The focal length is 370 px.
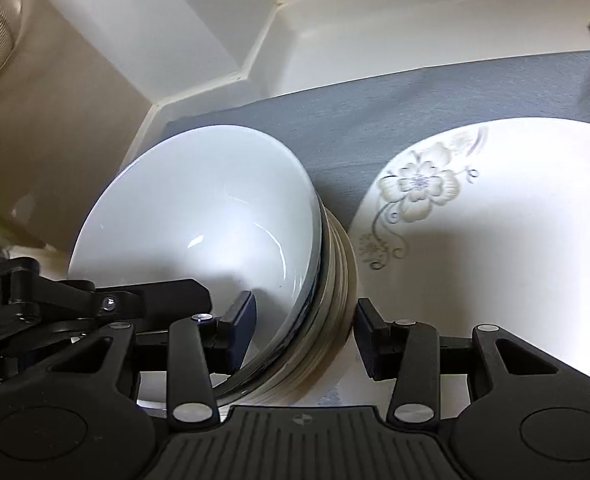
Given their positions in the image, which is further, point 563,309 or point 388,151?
point 388,151

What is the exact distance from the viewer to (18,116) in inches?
11.57

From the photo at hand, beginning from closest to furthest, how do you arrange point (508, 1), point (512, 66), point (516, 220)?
point (516, 220) → point (512, 66) → point (508, 1)

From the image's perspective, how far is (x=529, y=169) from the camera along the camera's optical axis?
23.0 cm

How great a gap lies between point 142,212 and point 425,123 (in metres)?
0.24

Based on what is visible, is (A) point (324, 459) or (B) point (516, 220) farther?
(B) point (516, 220)

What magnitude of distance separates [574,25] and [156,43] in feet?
1.52

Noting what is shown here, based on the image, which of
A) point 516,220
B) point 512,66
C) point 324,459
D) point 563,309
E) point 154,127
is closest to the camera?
point 324,459

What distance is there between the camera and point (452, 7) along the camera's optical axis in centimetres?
34.9

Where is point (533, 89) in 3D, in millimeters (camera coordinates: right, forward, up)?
(204, 252, 125)

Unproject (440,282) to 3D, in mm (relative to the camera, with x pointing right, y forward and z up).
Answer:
(92, 224, -28)

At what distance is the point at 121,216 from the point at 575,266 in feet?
0.85

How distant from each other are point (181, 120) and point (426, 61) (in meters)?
0.31

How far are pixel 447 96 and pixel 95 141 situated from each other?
38.4 centimetres

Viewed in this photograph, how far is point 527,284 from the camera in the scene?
0.635 feet

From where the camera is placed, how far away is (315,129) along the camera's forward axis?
354 millimetres

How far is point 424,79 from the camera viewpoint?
1.032ft

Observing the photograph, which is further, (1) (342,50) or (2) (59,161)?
(1) (342,50)

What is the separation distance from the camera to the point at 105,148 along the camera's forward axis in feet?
1.31

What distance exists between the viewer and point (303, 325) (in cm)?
12.1

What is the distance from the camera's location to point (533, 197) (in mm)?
220

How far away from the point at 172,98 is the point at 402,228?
35.2cm

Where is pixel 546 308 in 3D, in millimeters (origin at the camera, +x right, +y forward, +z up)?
(145, 179, -42)
